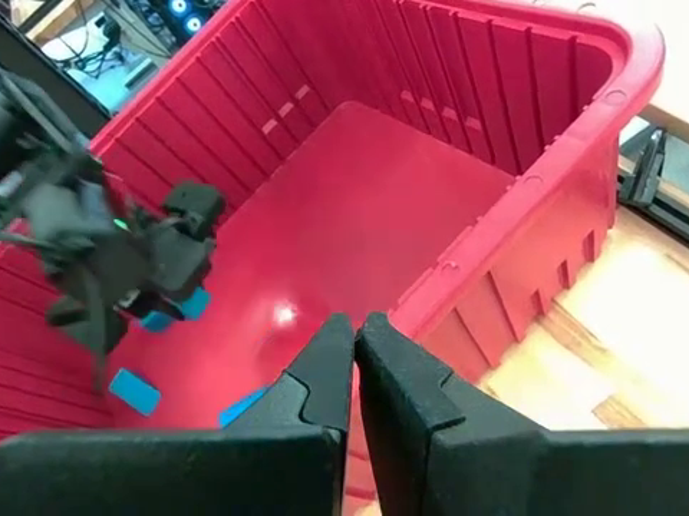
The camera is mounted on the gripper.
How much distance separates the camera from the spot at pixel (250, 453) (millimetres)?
around 34 mm

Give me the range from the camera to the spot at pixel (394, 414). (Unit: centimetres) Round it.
around 7 cm

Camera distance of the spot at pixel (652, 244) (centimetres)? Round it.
around 41 cm

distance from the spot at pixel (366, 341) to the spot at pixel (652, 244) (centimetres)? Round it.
around 41 cm

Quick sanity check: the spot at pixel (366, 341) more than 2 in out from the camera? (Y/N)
Y

